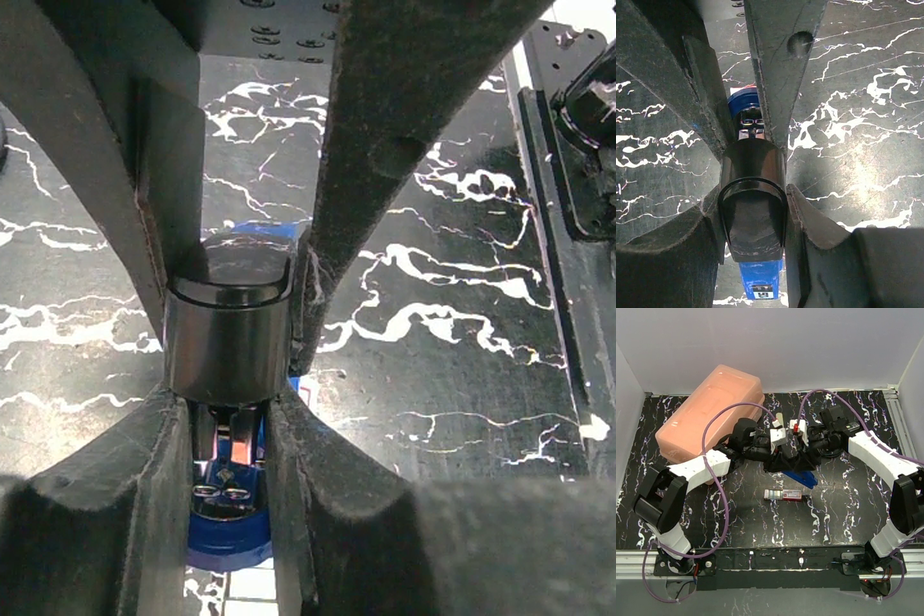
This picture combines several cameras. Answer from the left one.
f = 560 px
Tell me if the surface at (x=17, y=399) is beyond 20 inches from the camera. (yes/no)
No

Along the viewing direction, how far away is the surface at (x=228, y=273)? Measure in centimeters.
About 11.4 centimeters from the camera.

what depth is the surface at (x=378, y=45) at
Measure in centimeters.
The camera is 6.6 centimeters from the surface at (x=378, y=45).

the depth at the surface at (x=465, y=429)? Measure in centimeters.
I'd estimate 31.8 centimeters.

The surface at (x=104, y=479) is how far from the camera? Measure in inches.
Estimated at 2.9 inches.

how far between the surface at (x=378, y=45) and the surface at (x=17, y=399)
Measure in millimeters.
Around 253 millimeters, point to point.

